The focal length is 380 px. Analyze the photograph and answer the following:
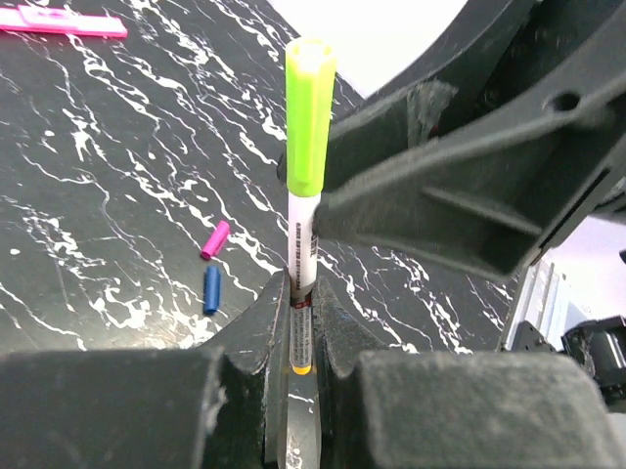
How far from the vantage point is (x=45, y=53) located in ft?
1.30

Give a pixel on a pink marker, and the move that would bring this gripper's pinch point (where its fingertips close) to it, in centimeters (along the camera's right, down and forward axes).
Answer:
(64, 23), offset (-26.4, -25.3, 26.7)

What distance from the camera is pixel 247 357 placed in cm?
7.5

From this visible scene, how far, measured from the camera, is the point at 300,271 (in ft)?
0.44

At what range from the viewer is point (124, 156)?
0.38 metres

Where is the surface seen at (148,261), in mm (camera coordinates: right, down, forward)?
(-138, 21, 335)

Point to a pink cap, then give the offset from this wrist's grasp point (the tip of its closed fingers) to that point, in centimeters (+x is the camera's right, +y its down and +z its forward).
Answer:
(214, 239), offset (-8.6, -1.6, 21.9)

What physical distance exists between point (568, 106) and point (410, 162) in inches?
1.92

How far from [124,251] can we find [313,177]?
0.900 feet

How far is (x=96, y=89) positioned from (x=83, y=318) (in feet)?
0.83

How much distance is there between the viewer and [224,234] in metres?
0.38

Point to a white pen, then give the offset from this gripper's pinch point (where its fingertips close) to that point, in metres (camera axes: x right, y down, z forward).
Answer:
(304, 244), offset (0.001, -0.016, -0.023)

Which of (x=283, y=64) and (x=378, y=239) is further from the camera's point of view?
(x=283, y=64)

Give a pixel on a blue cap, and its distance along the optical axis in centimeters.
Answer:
(211, 289), 34.1 centimeters

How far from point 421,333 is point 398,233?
0.36 metres

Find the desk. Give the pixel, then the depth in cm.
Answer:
(117, 176), 36.3 cm

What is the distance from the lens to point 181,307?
12.96 inches

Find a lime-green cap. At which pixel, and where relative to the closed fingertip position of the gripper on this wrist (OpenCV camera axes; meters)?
[309,117], offset (0.003, -0.049, -0.054)

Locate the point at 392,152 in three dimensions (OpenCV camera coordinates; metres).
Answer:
(0.035, -0.034, 0.156)

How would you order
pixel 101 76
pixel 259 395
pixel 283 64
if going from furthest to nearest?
pixel 283 64
pixel 101 76
pixel 259 395

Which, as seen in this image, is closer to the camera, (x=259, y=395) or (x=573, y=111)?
(x=259, y=395)

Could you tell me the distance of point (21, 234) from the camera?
0.30m

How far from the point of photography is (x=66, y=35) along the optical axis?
16.62 inches
